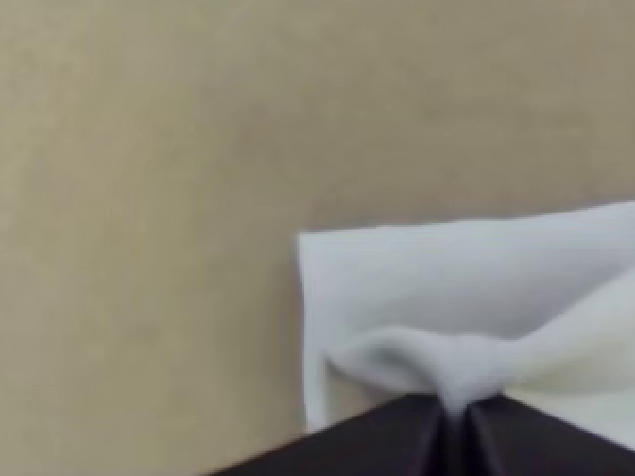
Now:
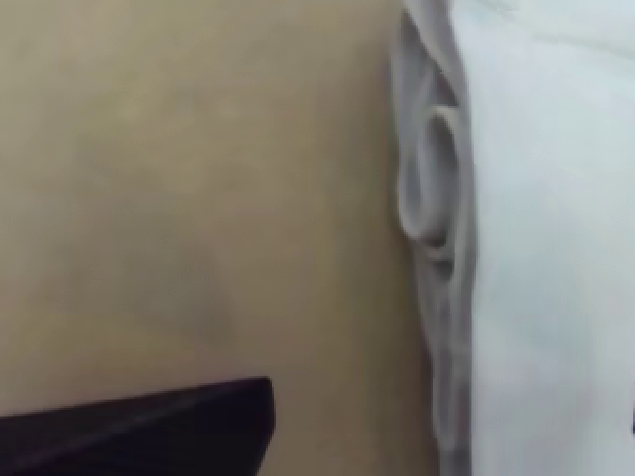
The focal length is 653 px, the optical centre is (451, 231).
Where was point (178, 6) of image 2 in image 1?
[119, 257]
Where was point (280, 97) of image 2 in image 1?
[209, 325]
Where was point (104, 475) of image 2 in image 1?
on the gripper
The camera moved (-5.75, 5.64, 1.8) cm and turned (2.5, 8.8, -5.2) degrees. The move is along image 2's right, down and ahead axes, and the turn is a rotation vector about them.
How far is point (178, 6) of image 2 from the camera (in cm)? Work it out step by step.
Same point in image 1: (119, 257)
Lens distortion: too large to triangulate
Depth ~ 13.5 cm
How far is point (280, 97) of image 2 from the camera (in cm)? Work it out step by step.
Same point in image 1: (209, 325)
Lens distortion: too large to triangulate
Depth ~ 14.1 cm
